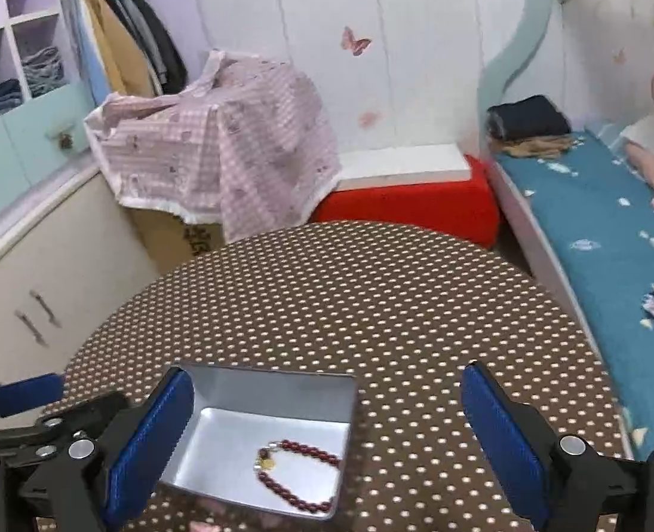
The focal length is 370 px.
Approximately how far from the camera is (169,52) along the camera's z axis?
1.23 meters

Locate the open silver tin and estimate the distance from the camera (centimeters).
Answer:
(264, 386), 25.0 centimeters

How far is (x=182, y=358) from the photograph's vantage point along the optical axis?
1.153ft

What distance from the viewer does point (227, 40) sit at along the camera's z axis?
134.2 centimetres

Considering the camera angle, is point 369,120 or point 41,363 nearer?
point 41,363

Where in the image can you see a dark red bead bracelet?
[297,473]

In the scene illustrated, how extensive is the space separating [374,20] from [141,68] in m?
0.92

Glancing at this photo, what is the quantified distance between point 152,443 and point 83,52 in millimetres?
1350

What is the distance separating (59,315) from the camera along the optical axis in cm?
78.6

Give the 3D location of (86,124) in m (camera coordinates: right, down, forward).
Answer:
(-0.725, -0.436, 0.890)

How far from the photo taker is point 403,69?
1371 millimetres

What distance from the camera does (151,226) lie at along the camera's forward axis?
1.11 m

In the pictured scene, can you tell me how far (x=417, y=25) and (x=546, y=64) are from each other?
0.58 m

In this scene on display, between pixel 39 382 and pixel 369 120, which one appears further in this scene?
pixel 369 120

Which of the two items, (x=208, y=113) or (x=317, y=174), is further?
(x=317, y=174)

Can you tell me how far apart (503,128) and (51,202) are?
59.26 inches

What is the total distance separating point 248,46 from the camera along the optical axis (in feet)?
4.47

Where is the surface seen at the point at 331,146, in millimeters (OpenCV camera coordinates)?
(17, -473, 1417)

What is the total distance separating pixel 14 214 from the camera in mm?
736
